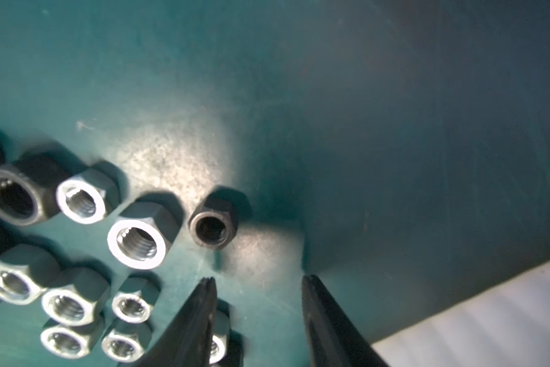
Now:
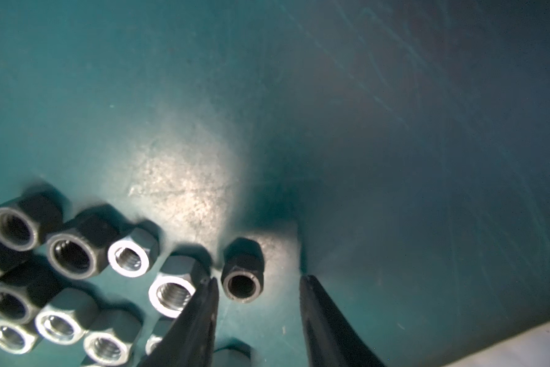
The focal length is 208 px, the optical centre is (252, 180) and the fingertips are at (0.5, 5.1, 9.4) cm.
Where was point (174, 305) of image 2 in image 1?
[136, 255]
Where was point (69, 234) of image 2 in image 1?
[4, 170]
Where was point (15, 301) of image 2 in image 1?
out of view
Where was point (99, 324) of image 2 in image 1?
[58, 280]
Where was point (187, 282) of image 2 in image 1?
[150, 226]
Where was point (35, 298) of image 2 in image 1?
out of view
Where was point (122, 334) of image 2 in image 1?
[84, 291]
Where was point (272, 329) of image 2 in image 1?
[251, 285]
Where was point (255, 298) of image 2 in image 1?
[227, 242]
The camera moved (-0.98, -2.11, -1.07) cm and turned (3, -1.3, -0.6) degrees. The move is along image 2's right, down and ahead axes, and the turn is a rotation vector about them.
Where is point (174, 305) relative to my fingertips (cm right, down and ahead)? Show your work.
Match in image 1: (136, 255)
Lens distortion: small, but non-square pixels can throw off triangulation
Depth by eye: about 10.0 cm
Right of the camera: about -3.8 cm
Down from the camera: about 5.6 cm
Offset = (right, down, depth) - fingertips = (-3.8, 5.6, 10.0) - (0.5, 5.1, 9.4) = (-4.3, 0.5, 0.6) cm
Would closing now pinch that exact spot? maybe
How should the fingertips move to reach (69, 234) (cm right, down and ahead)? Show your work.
Match in image 1: (4, 170)
Lens distortion: small
Corrected for the turn = (4, 170) rotated by (-3, 1.3, 0.6) degrees = (16, 179)
Parallax in y = 179 - 234 = -55 px
Pixels from centre = 179 - 180 = -1 px
Depth = (focal length * move down - pixels from centre * move ahead) / parallax = (208 * (-2.11) - (-1) * (-1.07)) / (-55) = (-438.88 - 1.07) / (-55) = -439.95 / (-55) = 8.0 cm
Right of the camera = (x - centre x) * depth / focal length = (69 - 252) * 8.0 / 208 = -7.0 cm
Down from the camera = (y - centre y) * depth / focal length = (234 - 180) * 8.0 / 208 = 2.1 cm
Offset = (right, down, depth) - fingertips = (-7.0, 2.1, 8.0) - (0.5, 5.1, 9.4) = (-7.5, -3.0, -1.4) cm
Would closing now pinch that exact spot? no
